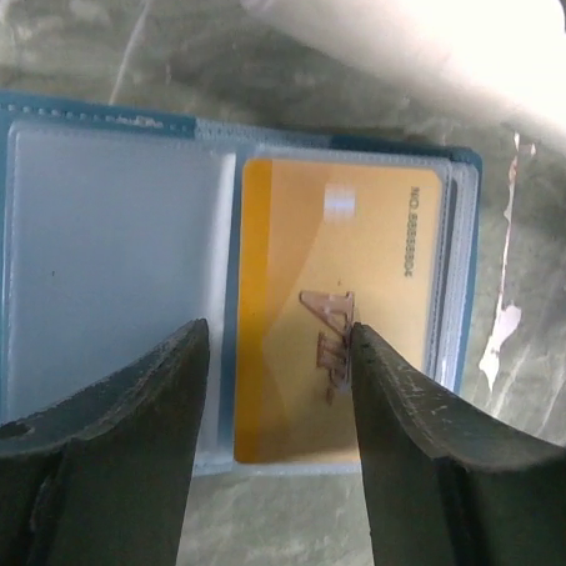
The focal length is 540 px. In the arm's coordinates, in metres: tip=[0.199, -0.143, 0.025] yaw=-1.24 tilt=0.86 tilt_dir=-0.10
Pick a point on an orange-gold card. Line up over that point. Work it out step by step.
Orange-gold card: pixel (336, 219)
Going straight down, the gripper lands at: (278, 332)
Gap right in the image ≈ 0.014 m
Gap up in the image ≈ 0.031 m
Image right, in the arm's axes = (cos(yaw), sin(yaw)) = (cos(-1.24), sin(-1.24)) = (0.325, -0.946)
Image up, in the arm's axes = (-sin(yaw), cos(yaw)) = (0.946, 0.325)
Move = gap right × image right + gap up × image up = 0.014 × (0.325, -0.946) + 0.031 × (0.946, 0.325) = (0.034, -0.003) m
Goal = tip + move = (0.199, -0.143) + (0.034, -0.003) = (0.233, -0.146) m
Distance to move = √(0.034² + (-0.003)²) = 0.034 m
Lined up before moving (within 0.02 m)? 0.034 ≥ 0.02, so no
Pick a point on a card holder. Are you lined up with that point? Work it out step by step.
Card holder: pixel (86, 194)
Going straight down, the gripper lands at: (278, 332)
Gap right in the image ≈ -0.047 m
Gap up in the image ≈ 0.037 m
Image right, in the arm's axes = (cos(yaw), sin(yaw)) = (cos(-1.24), sin(-1.24)) = (0.325, -0.946)
Image up, in the arm's axes = (-sin(yaw), cos(yaw)) = (0.946, 0.325)
Move = gap right × image right + gap up × image up = -0.047 × (0.325, -0.946) + 0.037 × (0.946, 0.325) = (0.020, 0.056) m
Goal = tip + move = (0.199, -0.143) + (0.020, 0.056) = (0.219, -0.087) m
Distance to move = √(0.020² + 0.056²) = 0.059 m
Lined up (within 0.02 m)? 0.059 ≥ 0.02, so no
